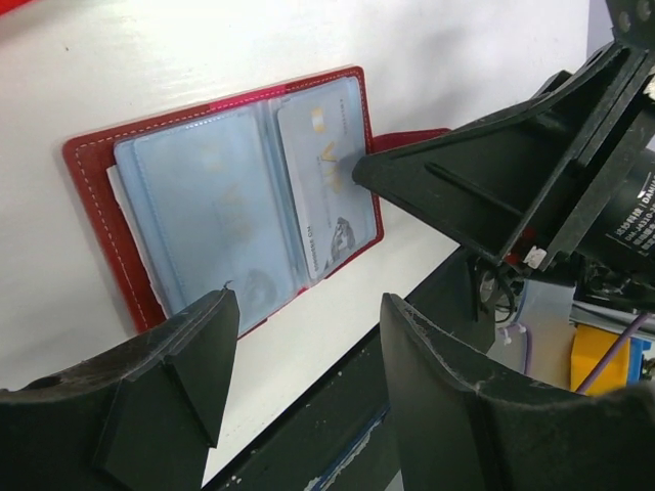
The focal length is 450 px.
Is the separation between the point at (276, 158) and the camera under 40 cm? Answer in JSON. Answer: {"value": true}
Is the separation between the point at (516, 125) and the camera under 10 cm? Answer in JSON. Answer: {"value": false}
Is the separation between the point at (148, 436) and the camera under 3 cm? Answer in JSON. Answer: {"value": false}
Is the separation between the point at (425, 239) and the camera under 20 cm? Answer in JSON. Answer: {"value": false}
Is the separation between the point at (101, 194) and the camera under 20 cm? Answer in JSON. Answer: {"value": true}
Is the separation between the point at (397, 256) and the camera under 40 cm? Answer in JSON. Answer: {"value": true}
